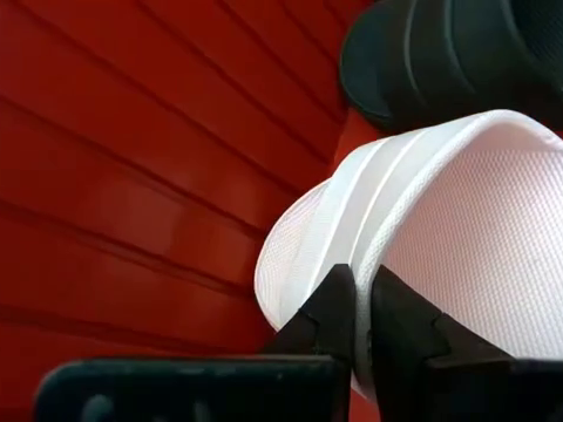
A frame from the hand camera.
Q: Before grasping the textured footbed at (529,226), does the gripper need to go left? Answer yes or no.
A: no
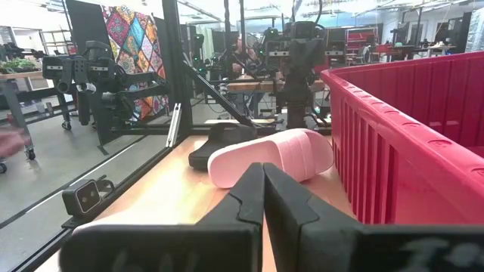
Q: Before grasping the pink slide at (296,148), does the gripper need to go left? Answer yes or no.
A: no
